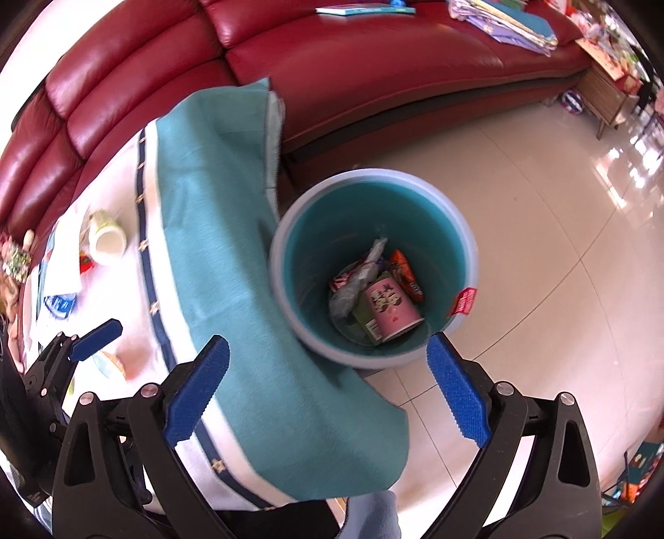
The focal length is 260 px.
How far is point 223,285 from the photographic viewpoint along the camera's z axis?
0.225 metres

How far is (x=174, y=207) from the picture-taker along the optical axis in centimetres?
26.8

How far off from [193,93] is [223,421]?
55.8 cm

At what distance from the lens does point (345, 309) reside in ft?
1.416

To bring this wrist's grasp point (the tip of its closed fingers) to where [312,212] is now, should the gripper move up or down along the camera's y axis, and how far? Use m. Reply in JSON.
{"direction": "up", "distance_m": 0.107}

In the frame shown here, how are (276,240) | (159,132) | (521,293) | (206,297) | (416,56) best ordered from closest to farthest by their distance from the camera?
(206,297) → (276,240) → (159,132) → (416,56) → (521,293)

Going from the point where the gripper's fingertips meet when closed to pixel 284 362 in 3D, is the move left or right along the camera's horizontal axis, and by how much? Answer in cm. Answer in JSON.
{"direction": "left", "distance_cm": 3.7}

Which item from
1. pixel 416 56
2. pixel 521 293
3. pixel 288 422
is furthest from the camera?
pixel 521 293

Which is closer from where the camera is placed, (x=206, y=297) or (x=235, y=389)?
(x=235, y=389)

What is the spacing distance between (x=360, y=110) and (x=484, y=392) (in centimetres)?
55.5

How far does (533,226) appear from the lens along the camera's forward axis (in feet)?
2.125

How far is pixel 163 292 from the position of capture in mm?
236

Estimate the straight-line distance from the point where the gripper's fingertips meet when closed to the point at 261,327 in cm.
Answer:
9.8

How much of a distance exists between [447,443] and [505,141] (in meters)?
1.096

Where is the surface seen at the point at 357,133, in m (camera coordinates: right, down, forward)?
(0.070, -0.319, 0.543)

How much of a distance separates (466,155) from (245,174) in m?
0.766

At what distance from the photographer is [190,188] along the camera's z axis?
0.889ft

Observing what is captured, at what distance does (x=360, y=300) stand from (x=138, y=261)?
0.346 m

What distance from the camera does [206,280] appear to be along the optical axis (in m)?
0.230

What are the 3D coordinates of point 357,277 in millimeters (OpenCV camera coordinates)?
(49, 17, 420)

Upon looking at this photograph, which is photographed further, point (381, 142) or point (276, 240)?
point (381, 142)

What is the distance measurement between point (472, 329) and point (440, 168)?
1.725ft

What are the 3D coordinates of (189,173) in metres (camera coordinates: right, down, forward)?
(-0.181, -0.122, 0.280)

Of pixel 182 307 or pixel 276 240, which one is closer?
pixel 182 307

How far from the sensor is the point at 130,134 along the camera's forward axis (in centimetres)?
51.3

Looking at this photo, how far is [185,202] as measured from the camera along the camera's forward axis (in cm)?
26.7

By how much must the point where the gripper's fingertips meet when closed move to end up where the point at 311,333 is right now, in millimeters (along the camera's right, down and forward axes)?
(-17, 30, 121)
